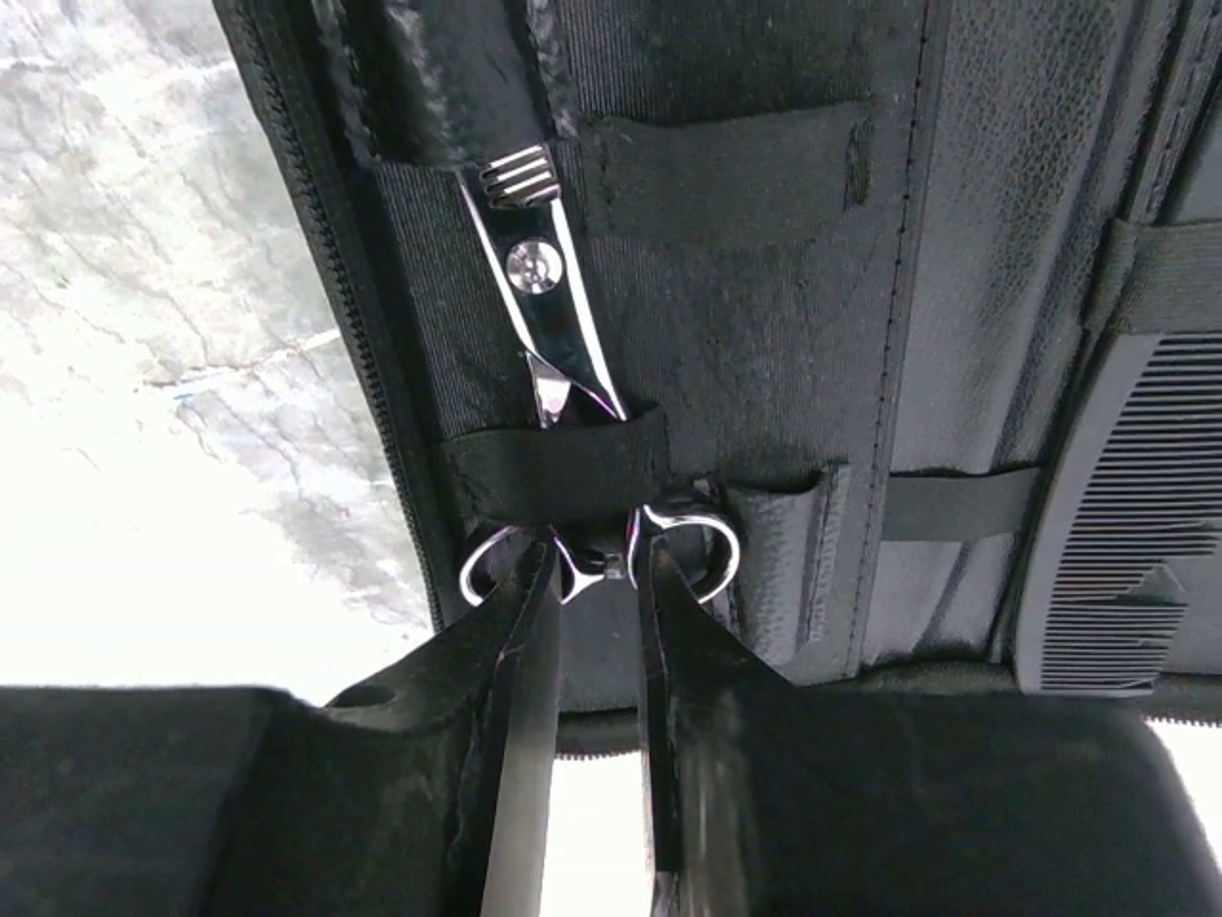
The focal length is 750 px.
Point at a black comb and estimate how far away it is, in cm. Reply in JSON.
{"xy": [1123, 516], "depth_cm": 15.4}
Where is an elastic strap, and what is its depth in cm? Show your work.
Position in the image: (554, 470)
Endpoints: (459, 485), (668, 459)
Span in the image = sqrt((668 - 459)**2 + (485 - 459)**2) = 211 px
Actual span ~ 3.8 cm
Depth = focal length * actual span / span in the image = 750 * 3.8 / 211 = 13.5 cm
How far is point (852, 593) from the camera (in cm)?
16.8
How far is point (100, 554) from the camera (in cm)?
14.5
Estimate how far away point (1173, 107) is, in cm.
10.8
